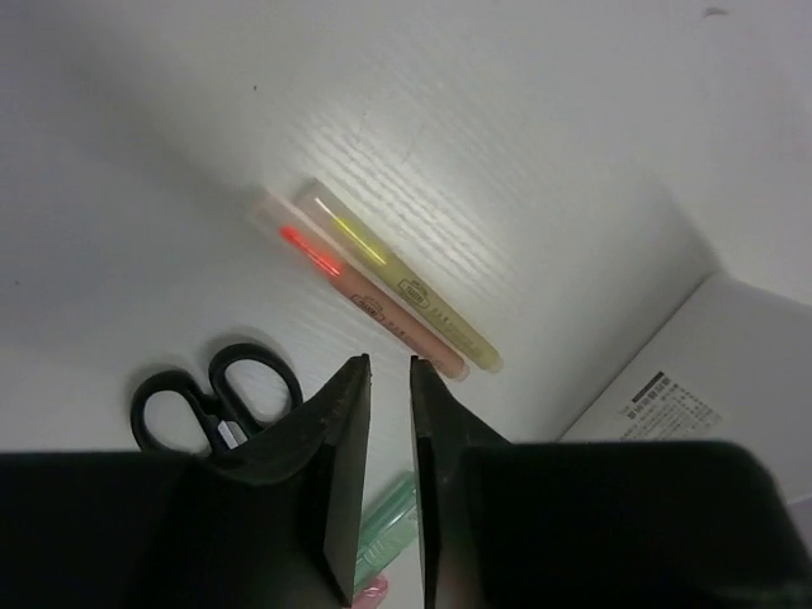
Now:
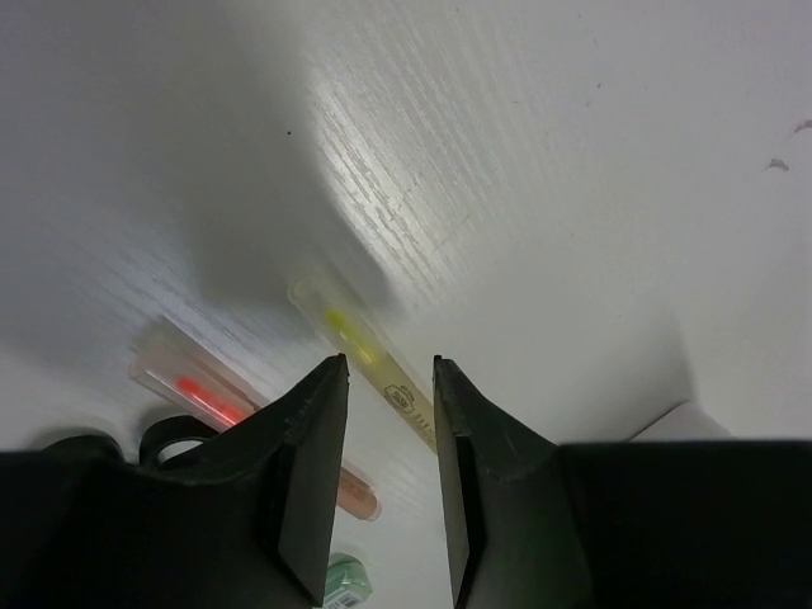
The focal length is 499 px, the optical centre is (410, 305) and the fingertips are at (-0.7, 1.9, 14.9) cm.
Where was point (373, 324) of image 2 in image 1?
[373, 225]
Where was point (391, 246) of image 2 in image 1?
[364, 166]
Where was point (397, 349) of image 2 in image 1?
[399, 247]
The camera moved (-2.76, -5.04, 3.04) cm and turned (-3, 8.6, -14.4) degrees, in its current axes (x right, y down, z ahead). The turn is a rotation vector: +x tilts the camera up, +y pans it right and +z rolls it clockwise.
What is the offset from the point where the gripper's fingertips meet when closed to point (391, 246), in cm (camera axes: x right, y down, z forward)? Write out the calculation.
Match in image 1: (364, 166)
Lens distortion: small
Without the rotation = (364, 166) rotated by (3, -8.6, 14.4) degrees = (327, 118)
Parallax in y = 118 − 246 = -128 px
Pixels from centre = 118 − 305 = -187 px
Depth = (focal length × move down − pixels from centre × move ahead) ÷ parallax = (499 × (-5.04) − (-187) × 3.04) ÷ (-128) = (-2514.96 − (-568.48)) ÷ (-128) = -1946.48 ÷ (-128) = 15.2 cm
Right of the camera = (x − centre x) × depth ÷ focal length = (391 − 410) × 15.2 ÷ 499 = -0.6 cm
Down from the camera = (y − centre y) × depth ÷ focal length = (246 − 305) × 15.2 ÷ 499 = -1.8 cm
From the fingertips = (right, down, depth) − fingertips = (-0.6, -1.8, 15.2) − (-0.7, 1.9, 14.9) = (0.1, -3.7, 0.3) cm
Is that point where the fingertips would close? no
